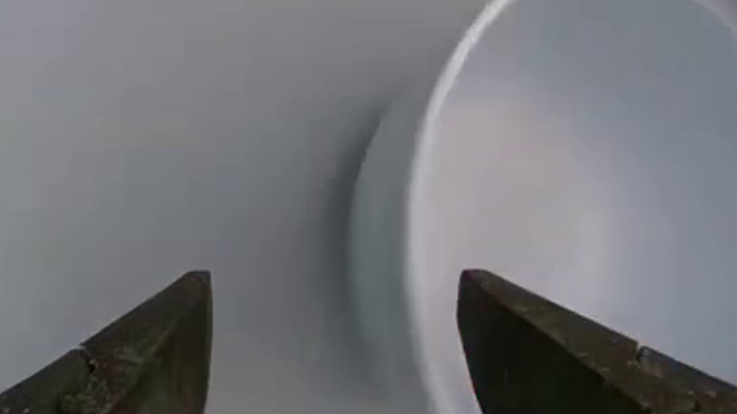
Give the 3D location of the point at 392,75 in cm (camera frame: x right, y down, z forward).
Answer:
(0.8, -5.1, 24.0)

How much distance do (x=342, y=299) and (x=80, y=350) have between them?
16.2cm

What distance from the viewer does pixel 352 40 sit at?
231 millimetres

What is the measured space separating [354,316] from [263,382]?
0.041 meters

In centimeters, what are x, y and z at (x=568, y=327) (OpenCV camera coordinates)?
(2.6, 1.6, 8.5)

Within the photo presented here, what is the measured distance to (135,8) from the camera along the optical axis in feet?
0.618

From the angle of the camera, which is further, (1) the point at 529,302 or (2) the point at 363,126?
(2) the point at 363,126

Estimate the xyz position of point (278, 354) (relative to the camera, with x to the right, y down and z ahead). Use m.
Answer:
(-0.032, 0.052, 0.214)

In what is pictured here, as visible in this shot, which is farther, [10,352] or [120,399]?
[10,352]

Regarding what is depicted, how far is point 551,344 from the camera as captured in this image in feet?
0.263

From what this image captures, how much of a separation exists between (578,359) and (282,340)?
6.03 inches

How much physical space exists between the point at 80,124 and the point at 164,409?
0.134 meters

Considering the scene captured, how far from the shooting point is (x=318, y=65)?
223mm

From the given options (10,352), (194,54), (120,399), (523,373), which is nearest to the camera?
(120,399)

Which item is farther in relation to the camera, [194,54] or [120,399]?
[194,54]

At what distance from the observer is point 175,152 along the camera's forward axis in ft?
0.643

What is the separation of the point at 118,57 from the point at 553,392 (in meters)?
0.162

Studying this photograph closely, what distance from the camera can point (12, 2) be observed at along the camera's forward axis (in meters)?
0.168

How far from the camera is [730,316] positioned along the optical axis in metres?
0.226

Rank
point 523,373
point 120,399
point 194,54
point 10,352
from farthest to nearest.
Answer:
point 194,54, point 10,352, point 523,373, point 120,399

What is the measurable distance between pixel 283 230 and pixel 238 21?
0.075 m

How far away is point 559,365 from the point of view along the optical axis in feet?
0.258

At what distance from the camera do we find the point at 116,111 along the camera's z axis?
18.5 centimetres
